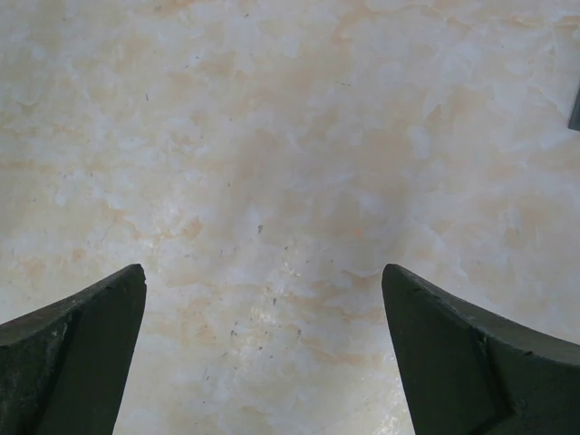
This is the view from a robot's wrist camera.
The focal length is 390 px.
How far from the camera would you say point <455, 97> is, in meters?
0.29 m
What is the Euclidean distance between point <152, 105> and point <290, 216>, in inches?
6 in
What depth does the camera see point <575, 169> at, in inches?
10 in
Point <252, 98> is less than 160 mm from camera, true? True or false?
false
